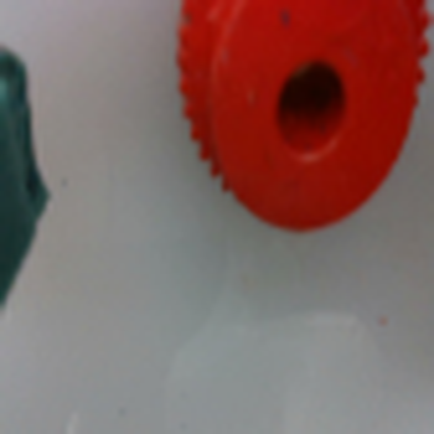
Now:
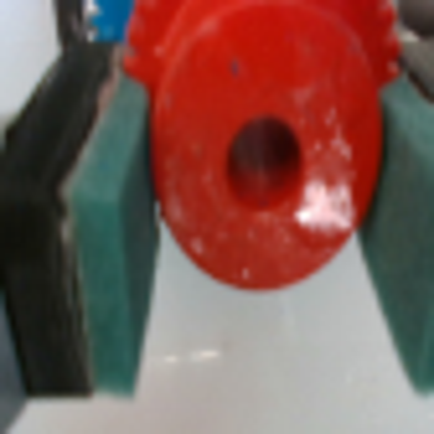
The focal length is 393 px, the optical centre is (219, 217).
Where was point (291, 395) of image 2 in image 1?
out of view
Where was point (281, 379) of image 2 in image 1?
out of view
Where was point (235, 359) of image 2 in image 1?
out of view
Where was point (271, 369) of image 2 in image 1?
out of view
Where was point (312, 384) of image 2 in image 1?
out of view
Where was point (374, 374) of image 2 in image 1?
out of view
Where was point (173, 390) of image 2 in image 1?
out of view
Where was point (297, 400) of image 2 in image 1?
out of view
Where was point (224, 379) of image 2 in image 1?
out of view
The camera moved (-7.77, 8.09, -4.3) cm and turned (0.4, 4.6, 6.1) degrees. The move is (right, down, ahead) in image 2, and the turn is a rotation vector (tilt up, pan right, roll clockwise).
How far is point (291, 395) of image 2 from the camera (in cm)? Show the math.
Match in image 1: out of view, so can't triangulate
Estimated depth ≈ 40.5 cm
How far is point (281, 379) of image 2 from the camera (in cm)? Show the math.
Match in image 1: out of view, so can't triangulate
Estimated depth ≈ 39.4 cm
